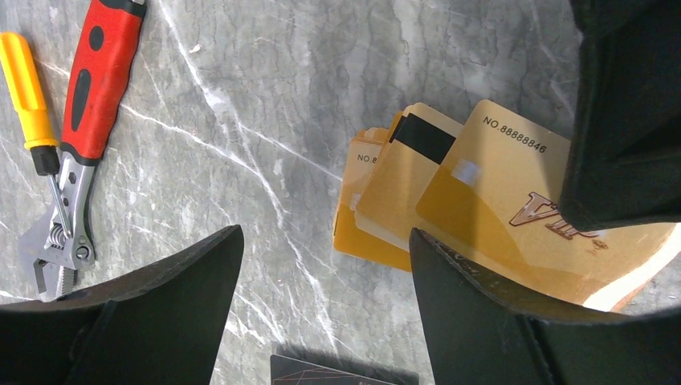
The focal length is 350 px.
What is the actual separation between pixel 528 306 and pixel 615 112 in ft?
0.19

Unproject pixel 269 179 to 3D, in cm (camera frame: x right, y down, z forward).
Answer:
(-3.9, -0.9, 19.4)

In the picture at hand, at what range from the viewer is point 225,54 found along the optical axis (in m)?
0.19

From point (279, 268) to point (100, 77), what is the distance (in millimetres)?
158

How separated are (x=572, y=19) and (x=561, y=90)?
0.03 m

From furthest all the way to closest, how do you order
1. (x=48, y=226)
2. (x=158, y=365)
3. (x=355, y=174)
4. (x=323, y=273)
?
(x=48, y=226), (x=323, y=273), (x=355, y=174), (x=158, y=365)

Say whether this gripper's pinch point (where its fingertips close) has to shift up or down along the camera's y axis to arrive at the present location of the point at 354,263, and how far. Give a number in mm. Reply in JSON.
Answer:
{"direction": "down", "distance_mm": 19}

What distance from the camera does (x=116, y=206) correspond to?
24.1 cm

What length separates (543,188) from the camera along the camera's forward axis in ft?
0.43

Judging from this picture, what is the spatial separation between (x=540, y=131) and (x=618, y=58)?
0.05 metres

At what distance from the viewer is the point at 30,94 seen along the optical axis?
234 millimetres

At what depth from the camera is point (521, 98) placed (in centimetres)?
14.4

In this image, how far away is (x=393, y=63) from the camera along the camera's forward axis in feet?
0.53

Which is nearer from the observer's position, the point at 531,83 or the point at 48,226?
the point at 531,83

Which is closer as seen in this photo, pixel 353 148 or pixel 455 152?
pixel 455 152

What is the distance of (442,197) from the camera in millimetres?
145

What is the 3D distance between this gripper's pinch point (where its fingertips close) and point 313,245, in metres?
0.04

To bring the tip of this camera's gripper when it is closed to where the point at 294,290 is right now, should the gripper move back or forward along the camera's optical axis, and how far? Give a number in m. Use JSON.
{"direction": "forward", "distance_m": 0.050}

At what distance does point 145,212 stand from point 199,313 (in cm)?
15.7

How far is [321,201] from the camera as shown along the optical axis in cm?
18.4

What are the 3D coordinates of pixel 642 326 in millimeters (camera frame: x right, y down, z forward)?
(35, 15, 40)

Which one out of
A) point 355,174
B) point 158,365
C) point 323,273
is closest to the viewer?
point 158,365

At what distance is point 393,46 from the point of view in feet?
0.52

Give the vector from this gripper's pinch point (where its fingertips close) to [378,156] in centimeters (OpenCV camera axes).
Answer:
(2.3, -3.5, 0.5)

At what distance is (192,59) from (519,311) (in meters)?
0.20

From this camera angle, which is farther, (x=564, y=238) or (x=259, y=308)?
(x=259, y=308)

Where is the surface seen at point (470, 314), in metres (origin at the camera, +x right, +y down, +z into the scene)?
(0.031, 0.029, 0.083)
